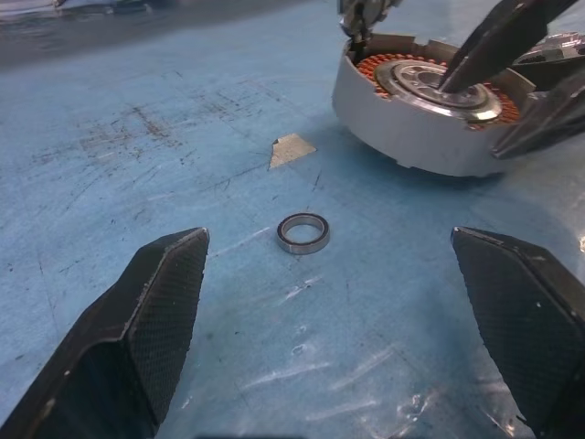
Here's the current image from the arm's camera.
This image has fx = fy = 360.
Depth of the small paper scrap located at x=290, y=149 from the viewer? Its depth is about 19.0 centimetres.
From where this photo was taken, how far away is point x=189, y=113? Close to 23.0 centimetres.
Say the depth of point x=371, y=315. The depth is 11.0 centimetres.
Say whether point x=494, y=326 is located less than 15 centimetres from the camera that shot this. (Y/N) Y
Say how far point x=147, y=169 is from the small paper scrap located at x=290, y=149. I'd say 7.3 centimetres.
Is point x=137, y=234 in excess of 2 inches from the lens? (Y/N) Y
